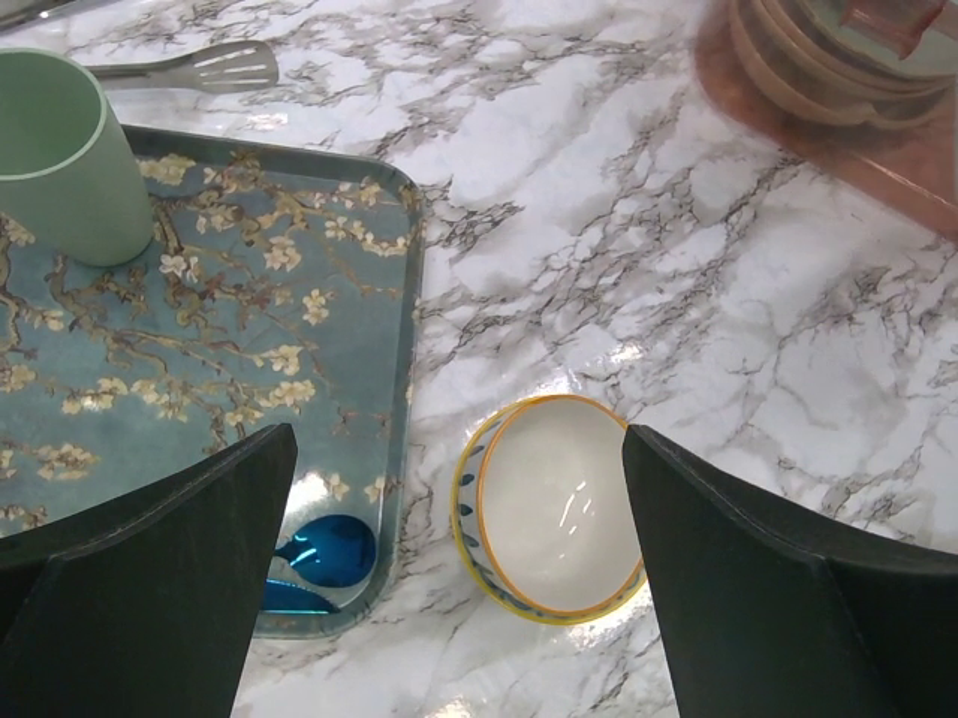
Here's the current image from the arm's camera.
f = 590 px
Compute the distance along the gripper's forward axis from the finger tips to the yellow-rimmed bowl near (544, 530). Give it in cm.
7.2 cm
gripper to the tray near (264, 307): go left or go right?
Left
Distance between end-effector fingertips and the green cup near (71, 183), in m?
0.258 m
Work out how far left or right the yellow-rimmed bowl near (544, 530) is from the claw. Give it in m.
Right by 0.044 m
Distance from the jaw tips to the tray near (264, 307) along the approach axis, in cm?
18.9 cm
